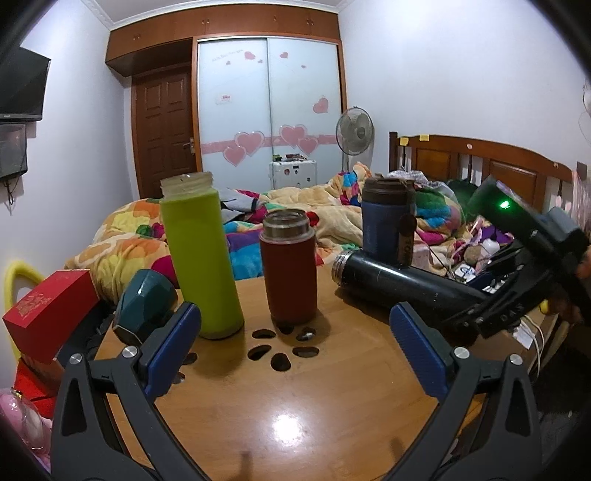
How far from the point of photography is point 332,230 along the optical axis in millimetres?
678

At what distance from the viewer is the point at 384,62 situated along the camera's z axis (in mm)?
1362

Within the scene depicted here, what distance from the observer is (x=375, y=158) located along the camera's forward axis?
6.162 feet

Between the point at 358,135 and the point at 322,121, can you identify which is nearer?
the point at 358,135

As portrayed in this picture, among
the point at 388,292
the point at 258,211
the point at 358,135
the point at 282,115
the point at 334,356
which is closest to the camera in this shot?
the point at 334,356

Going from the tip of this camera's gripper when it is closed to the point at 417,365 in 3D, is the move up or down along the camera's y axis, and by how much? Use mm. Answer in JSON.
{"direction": "down", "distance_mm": 20}

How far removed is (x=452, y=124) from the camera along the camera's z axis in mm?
1011

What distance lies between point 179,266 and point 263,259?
8.9 cm

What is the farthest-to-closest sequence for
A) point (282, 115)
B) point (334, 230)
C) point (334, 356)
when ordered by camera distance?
point (282, 115)
point (334, 230)
point (334, 356)

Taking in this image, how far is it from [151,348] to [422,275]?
26.3 cm

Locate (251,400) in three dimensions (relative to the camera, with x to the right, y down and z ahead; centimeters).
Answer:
(-3.9, 14.2, 16.1)

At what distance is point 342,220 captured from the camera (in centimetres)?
69.0

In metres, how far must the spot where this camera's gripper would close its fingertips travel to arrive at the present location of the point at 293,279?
0.104

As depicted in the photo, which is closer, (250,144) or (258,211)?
(258,211)

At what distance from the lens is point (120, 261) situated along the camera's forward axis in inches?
17.49

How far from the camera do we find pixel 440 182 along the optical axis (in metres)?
0.790

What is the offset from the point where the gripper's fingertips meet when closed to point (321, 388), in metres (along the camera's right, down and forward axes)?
(0.023, 0.099, 0.041)

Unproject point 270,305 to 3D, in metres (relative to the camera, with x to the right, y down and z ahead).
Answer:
(-0.030, 0.079, 0.261)

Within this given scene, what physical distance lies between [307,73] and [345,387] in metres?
2.500

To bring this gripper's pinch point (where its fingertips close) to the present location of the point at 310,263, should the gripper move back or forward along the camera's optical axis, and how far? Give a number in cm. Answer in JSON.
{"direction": "forward", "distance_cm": 10.8}

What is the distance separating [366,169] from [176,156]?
7.528 feet

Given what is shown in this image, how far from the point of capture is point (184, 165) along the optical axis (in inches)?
94.45

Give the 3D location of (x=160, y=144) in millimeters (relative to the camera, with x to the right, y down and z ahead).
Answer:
(-1632, -1135, 2215)

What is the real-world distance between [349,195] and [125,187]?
2542mm

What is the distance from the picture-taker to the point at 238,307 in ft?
0.811

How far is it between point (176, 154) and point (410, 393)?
289.9 cm

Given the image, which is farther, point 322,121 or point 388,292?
point 322,121
